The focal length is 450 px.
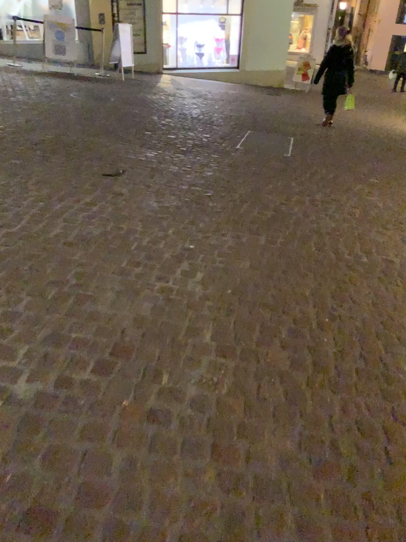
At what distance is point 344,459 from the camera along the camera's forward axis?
147 cm

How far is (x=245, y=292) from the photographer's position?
234 cm

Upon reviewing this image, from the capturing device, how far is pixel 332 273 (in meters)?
2.65

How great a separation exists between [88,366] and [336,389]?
0.97 meters

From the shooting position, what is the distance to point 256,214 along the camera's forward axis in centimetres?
338

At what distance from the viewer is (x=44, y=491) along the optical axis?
1254 mm

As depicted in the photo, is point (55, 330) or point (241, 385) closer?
point (241, 385)

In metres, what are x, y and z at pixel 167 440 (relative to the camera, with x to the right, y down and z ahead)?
(-0.11, 0.57, 1.45)

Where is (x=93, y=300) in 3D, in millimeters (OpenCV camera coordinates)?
(-517, 168, 2119)

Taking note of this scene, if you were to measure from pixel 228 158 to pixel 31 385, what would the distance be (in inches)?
141

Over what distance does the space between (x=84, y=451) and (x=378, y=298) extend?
1.74 metres

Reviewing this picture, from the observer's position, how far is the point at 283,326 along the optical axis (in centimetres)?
210

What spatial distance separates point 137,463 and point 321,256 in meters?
1.88

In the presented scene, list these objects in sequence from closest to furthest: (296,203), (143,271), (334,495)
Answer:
1. (334,495)
2. (143,271)
3. (296,203)

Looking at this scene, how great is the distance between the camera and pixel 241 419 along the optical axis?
156 cm

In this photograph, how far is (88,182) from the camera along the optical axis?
3.63 m

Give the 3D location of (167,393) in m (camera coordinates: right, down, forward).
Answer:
(-0.13, 0.47, 1.64)

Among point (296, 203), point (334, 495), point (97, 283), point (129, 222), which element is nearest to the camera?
point (334, 495)

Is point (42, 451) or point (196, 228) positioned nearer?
point (42, 451)

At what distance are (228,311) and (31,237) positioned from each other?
129 centimetres

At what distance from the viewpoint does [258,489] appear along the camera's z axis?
4.36ft

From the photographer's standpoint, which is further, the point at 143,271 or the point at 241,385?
the point at 143,271

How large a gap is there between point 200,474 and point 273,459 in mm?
242
